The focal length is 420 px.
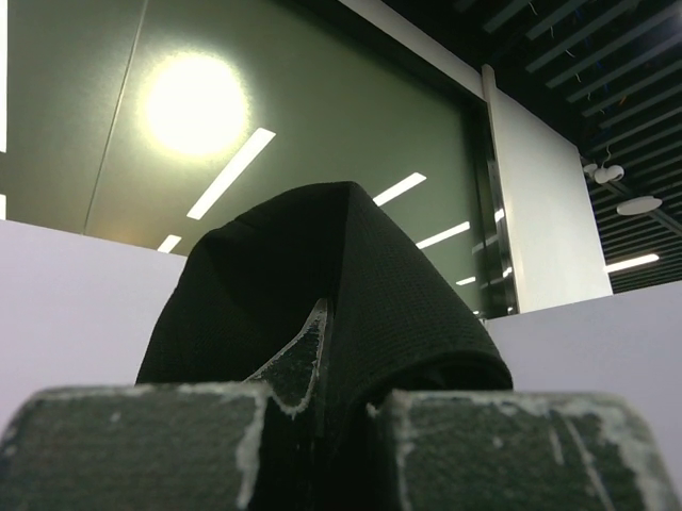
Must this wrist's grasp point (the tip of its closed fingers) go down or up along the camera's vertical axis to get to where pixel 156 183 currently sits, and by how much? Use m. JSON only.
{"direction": "up", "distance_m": 0.159}

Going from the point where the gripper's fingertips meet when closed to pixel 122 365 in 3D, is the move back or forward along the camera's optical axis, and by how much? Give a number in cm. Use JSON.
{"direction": "forward", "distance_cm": 38.6}

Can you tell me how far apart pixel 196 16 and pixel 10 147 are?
0.523 metres

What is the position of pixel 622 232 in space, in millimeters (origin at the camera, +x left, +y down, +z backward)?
(-1672, -135, -2501)

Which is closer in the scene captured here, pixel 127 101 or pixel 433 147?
pixel 127 101

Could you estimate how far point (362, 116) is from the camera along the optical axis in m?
1.265

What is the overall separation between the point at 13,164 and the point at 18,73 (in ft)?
0.565

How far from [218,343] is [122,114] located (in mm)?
830

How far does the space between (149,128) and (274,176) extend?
0.947ft

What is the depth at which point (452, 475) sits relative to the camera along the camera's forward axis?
3.1cm

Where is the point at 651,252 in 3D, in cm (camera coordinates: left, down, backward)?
(-190.0, -1.2, -256.9)

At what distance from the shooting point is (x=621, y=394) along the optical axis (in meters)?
0.727

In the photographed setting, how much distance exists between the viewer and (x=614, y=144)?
199.5 centimetres

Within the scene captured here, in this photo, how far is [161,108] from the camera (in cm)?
86.1

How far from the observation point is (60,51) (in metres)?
0.766

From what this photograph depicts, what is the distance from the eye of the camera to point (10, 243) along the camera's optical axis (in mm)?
507

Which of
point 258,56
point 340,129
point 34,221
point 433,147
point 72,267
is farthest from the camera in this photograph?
point 433,147

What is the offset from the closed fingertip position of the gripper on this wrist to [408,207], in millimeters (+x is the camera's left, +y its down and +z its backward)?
(-194, -169, -1158)

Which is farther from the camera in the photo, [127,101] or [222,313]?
[127,101]

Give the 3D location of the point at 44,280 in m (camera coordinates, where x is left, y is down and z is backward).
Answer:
(0.380, 0.032, -0.515)

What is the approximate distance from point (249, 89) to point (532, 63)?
3.863ft

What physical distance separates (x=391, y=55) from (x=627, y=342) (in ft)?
3.682

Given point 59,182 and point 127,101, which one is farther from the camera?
point 127,101

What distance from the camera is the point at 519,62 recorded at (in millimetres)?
1627

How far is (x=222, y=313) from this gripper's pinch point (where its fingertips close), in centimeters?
4.3

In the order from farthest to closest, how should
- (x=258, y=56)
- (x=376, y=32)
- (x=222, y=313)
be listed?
(x=376, y=32) → (x=258, y=56) → (x=222, y=313)

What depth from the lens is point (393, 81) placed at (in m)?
1.397
